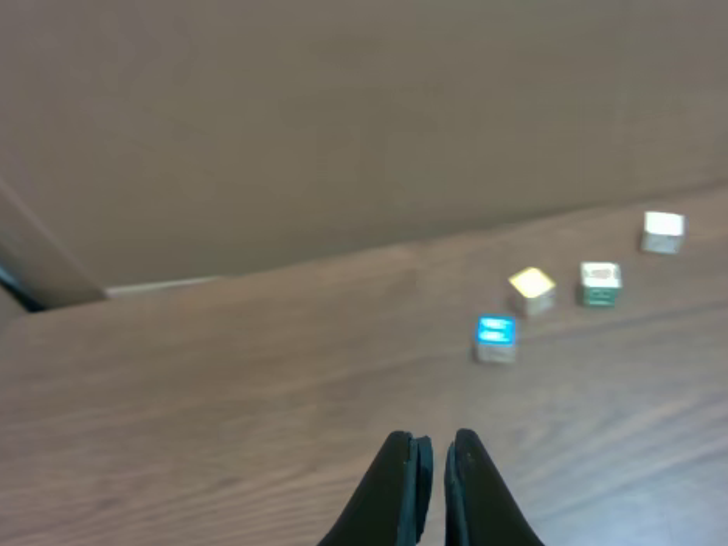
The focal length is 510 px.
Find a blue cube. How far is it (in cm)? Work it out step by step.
Location: (497, 326)
Edge pixels: (495, 315), (495, 362)
Apparent span = 362 - 315 = 47 px
Physical span ≈ 4.3 cm
Distance = focal length * physical span / apparent span = 510 * 4.3 / 47 = 46.7 cm
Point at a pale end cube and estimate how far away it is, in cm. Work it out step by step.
Location: (662, 224)
Edge pixels: (661, 253), (666, 213)
Apparent span = sqrt((666 - 661)^2 + (253 - 213)^2) = 40 px
Physical span ≈ 4.1 cm
Distance = focal length * physical span / apparent span = 510 * 4.1 / 40 = 52.3 cm
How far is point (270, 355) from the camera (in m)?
0.514
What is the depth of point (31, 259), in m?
0.634
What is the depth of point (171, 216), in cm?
58.7
